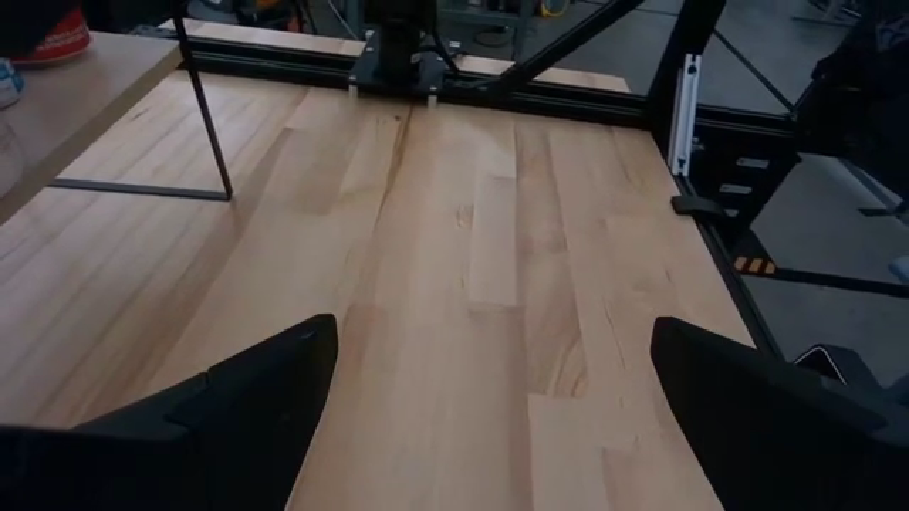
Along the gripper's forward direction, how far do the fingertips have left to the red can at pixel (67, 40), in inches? Estimated 8.6 in.
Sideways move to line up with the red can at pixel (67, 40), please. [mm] 256 mm to the left, approximately.
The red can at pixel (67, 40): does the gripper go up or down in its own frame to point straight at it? The gripper should go up.
